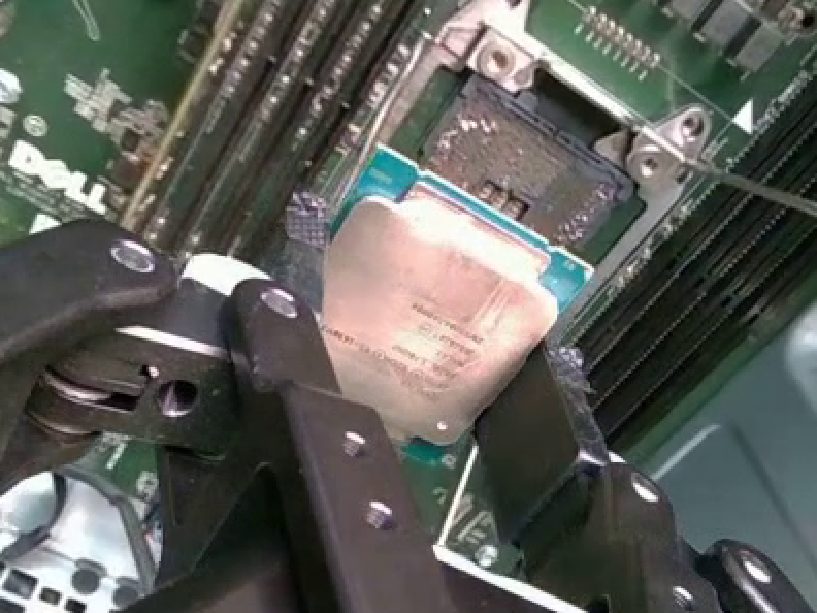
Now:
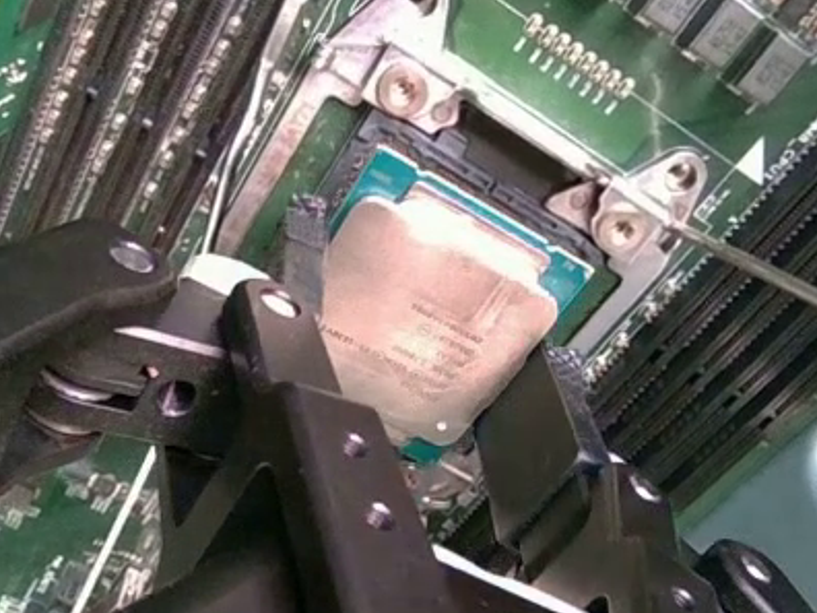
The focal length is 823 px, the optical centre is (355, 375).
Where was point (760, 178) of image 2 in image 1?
[749, 129]
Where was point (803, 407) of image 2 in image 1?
[782, 307]
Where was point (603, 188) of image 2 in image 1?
[636, 134]
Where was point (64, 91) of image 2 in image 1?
[247, 59]
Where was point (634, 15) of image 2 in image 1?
[661, 8]
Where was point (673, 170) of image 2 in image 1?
[686, 122]
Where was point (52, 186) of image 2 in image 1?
[234, 128]
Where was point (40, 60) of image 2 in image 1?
[238, 36]
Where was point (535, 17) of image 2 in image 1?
[590, 9]
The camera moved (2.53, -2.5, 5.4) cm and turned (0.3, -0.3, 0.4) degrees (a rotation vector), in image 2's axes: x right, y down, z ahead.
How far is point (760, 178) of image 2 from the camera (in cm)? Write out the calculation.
In image 1: (749, 129)
Lens distortion: small
Without the rotation = (749, 129) rotated by (-0.3, 0.3, -0.4) degrees = (752, 130)
Parallax in y = 130 − 178 = -48 px
Pixels from centre = 130 − 375 = -245 px
Depth = (focal length × move down − pixels from centre × move ahead) / parallax = (823 × (-2.5) − (-245) × 5.4) / (-48) = (-2057.5 − (-1323)) / (-48) = -734.5 / (-48) = 15.3 cm
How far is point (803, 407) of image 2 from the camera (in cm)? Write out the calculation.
In image 1: (782, 307)
Lens distortion: small
Without the rotation = (782, 307) rotated by (-0.3, 0.3, -0.4) degrees = (787, 308)
Parallax in y = 308 − 407 = -99 px
Pixels from centre = 308 − 375 = -67 px
Depth = (focal length × move down − pixels from centre × move ahead) / parallax = (823 × (-2.5) − (-67) × 5.4) / (-99) = (-2057.5 − (-361.8)) / (-99) = -1695.7 / (-99) = 17.1 cm
